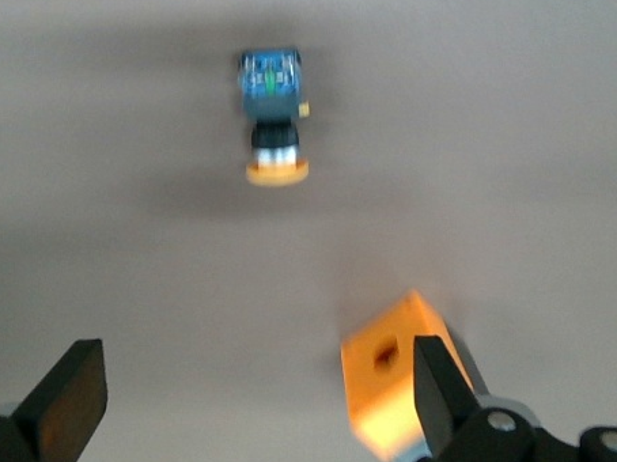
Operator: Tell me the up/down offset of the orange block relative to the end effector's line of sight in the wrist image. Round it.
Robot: Target offset 9 cm down.
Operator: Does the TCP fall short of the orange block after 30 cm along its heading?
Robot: No
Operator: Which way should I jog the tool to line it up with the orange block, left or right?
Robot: Easy: right.
